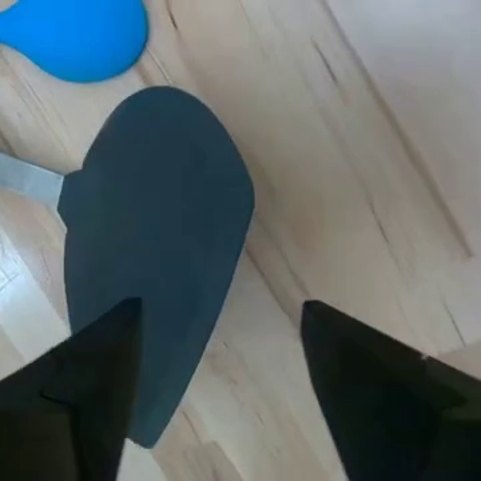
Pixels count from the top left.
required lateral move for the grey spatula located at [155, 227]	Left
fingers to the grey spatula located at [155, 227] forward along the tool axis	4.1 cm
